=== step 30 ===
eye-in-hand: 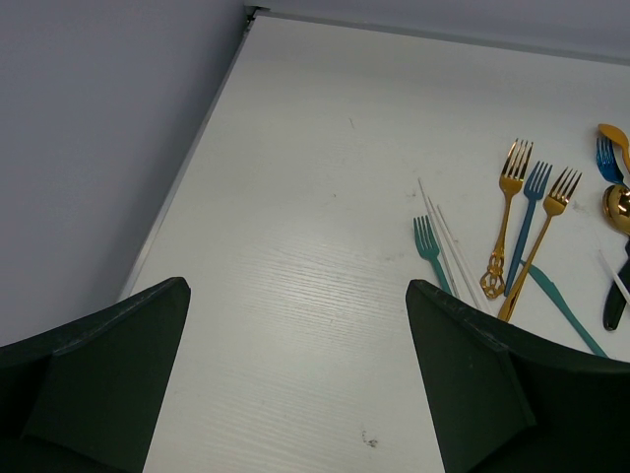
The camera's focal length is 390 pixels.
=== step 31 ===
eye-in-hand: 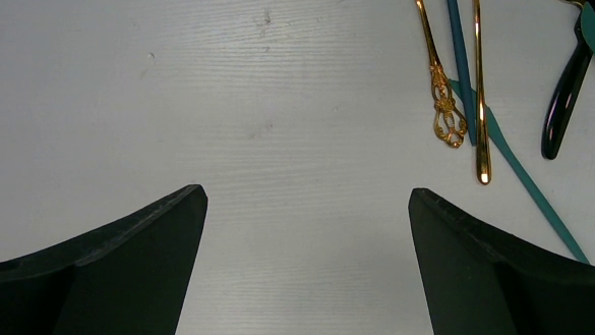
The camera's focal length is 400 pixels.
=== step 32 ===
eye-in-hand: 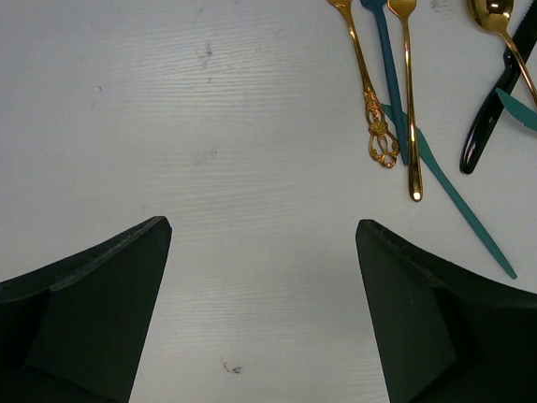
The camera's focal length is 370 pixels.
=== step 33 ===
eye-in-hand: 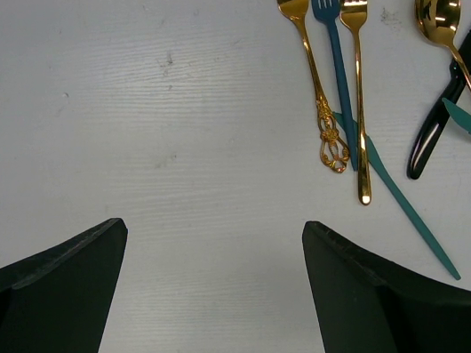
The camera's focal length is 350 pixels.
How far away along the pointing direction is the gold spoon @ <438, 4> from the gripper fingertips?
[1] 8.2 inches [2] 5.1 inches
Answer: 1
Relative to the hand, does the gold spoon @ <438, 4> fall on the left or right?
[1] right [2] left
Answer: 1
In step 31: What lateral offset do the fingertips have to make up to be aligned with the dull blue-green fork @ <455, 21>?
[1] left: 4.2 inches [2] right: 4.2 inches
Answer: 2
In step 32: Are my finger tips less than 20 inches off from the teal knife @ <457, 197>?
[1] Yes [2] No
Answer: 1
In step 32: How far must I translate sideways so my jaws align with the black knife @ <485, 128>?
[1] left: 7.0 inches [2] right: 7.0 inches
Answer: 2
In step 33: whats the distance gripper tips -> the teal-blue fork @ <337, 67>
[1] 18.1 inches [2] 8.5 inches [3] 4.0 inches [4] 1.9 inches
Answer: 2
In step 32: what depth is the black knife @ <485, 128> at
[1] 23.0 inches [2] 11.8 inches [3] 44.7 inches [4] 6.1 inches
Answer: 2
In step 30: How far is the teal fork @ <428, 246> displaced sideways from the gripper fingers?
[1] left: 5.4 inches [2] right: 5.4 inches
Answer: 2
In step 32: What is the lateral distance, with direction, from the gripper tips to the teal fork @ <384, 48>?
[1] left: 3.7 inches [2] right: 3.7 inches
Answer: 2
